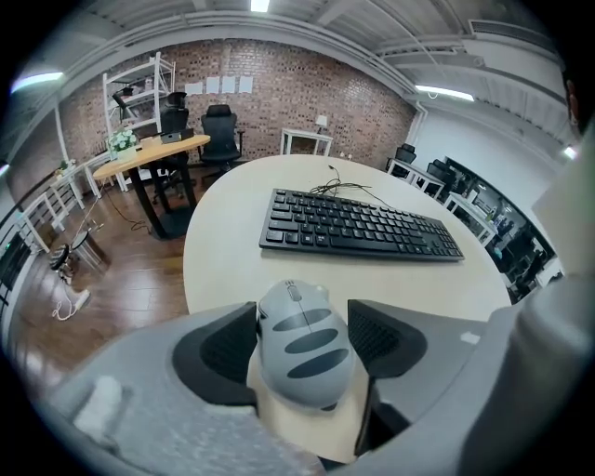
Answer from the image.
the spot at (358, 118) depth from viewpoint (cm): 249.1
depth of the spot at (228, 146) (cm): 175.4
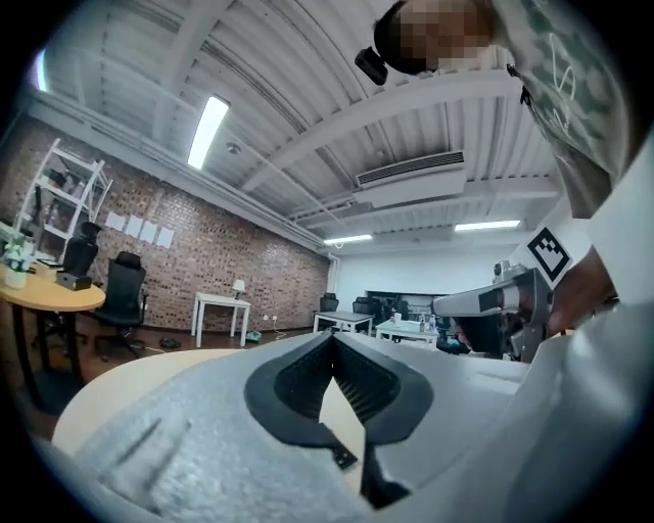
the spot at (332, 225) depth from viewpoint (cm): 397.0
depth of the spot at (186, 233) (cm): 200.2
